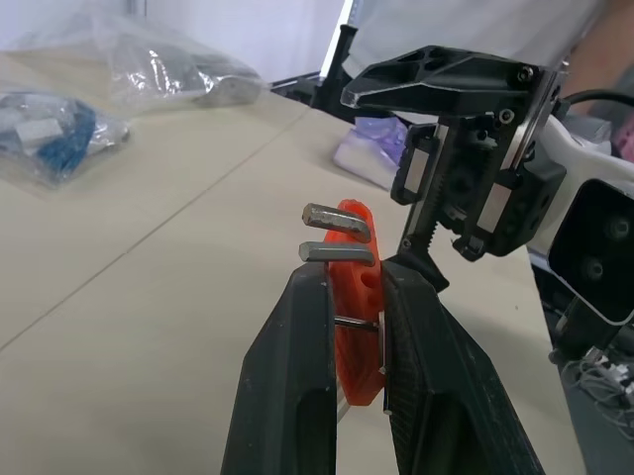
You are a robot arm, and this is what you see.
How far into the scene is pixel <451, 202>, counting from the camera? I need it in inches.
6.3 inches.
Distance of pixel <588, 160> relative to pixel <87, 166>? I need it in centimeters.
42.3 centimeters.
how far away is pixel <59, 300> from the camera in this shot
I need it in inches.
10.5 inches.
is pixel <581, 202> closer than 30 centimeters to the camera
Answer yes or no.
Yes.
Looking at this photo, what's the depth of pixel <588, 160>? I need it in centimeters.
14.0 centimeters.
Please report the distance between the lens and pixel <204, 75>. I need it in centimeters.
59.5 centimeters.
